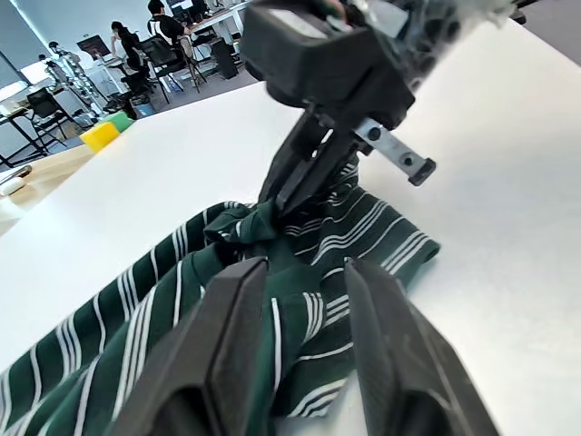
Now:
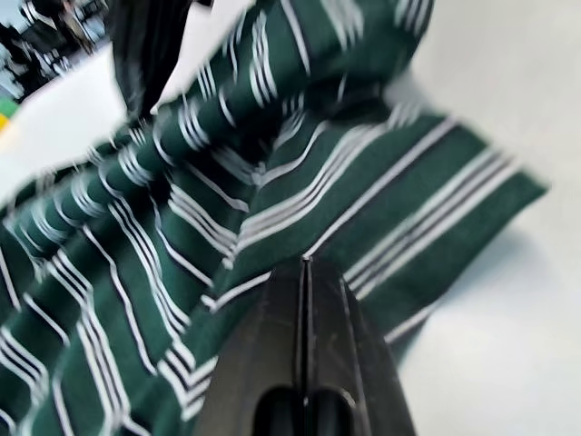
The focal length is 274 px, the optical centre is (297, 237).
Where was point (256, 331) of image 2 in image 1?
on the gripper
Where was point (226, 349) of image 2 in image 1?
on the gripper
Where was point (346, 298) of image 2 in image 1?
on the gripper
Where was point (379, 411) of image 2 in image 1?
on the gripper
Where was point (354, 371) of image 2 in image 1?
on the gripper
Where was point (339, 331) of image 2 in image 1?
on the gripper
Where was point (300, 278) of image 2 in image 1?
on the gripper
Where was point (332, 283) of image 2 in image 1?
on the gripper
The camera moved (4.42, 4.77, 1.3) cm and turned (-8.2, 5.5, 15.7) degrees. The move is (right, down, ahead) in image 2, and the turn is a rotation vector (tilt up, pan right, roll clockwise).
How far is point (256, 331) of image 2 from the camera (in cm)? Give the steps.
Same point in image 1: it moves with the camera, so can't triangulate
Depth by eye ≈ 6.1 cm
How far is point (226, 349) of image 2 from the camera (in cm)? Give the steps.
Same point in image 1: it moves with the camera, so can't triangulate
Depth by eye ≈ 6.0 cm
